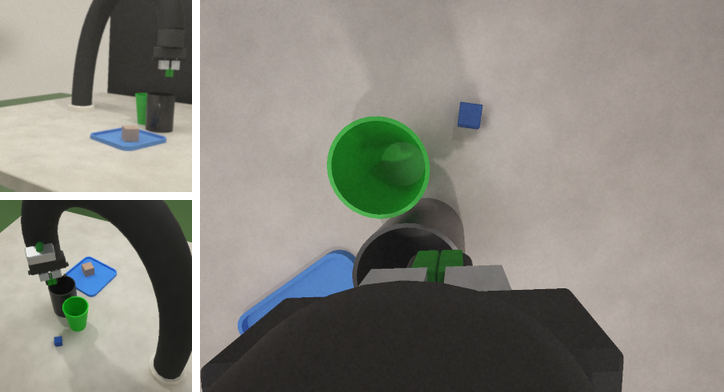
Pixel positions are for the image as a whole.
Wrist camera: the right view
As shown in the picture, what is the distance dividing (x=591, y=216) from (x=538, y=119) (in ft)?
0.371

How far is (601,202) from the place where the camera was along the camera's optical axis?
0.280 m

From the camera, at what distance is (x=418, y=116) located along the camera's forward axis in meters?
0.265

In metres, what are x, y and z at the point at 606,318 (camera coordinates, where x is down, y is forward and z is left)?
(0.136, 0.300, -0.160)

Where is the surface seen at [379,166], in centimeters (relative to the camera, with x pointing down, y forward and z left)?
(-2.8, 26.3, 7.9)

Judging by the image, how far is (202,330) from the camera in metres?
0.297

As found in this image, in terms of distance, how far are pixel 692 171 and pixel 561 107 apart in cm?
15.0

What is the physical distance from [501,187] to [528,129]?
0.207 feet

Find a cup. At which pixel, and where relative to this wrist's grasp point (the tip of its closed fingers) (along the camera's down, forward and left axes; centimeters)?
(377, 167), offset (-6.4, 12.6, 6.9)

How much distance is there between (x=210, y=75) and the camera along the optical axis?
0.842ft

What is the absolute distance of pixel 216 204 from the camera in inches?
10.86

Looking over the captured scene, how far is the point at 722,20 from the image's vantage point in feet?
0.833

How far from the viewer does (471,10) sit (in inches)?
9.86

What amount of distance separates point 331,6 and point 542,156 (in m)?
0.241

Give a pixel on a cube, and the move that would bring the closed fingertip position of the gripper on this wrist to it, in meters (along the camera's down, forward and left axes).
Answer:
(469, 115), offset (-0.109, 0.111, -0.017)

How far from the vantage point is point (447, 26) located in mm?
252

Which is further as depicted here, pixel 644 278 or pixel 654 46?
pixel 644 278

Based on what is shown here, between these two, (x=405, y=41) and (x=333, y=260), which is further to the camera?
(x=333, y=260)
